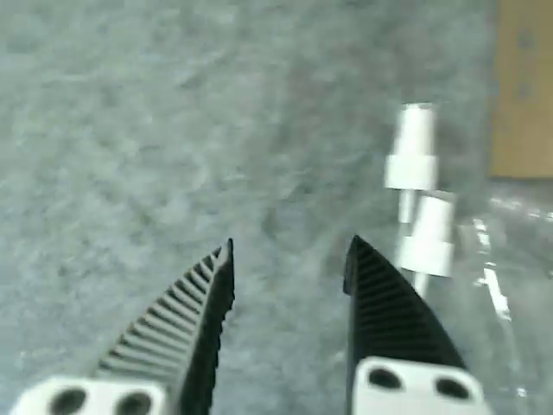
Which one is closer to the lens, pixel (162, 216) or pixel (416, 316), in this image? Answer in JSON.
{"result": "pixel (416, 316)"}

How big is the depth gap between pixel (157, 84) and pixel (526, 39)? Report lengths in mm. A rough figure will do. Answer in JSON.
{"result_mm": 29}

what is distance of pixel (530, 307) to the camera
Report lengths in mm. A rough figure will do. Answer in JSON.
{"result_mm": 202}

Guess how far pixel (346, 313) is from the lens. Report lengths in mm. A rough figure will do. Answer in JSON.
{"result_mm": 203}

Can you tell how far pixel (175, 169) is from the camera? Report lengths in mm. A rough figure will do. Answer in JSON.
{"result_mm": 200}

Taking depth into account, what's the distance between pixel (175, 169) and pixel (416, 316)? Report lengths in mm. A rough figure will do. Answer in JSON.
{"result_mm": 143}

